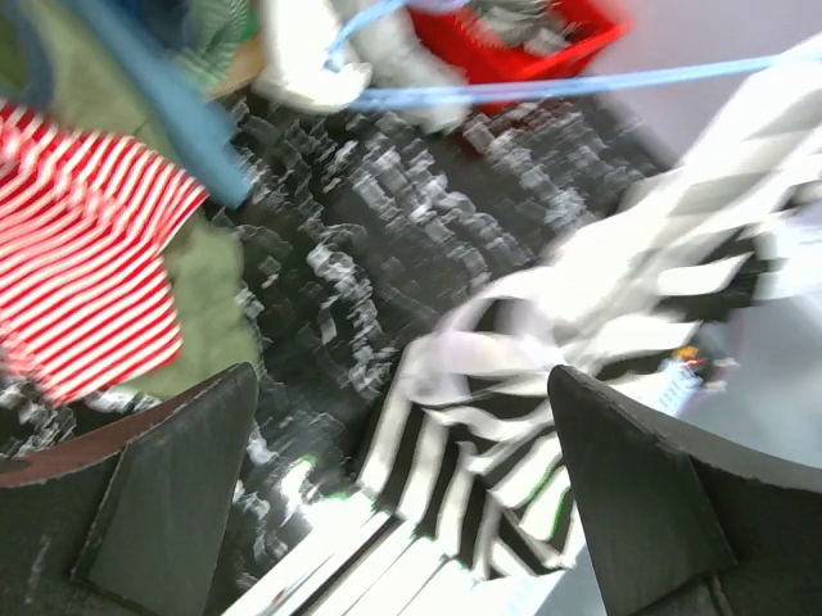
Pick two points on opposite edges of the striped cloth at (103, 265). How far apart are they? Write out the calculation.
Physical span: about 18.7 cm
Opposite edges: (103, 134), (103, 388)
Span in pixels = 388 - 134 = 254 px
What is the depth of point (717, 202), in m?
0.25
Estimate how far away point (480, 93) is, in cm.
65.1
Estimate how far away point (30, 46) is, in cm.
27.8
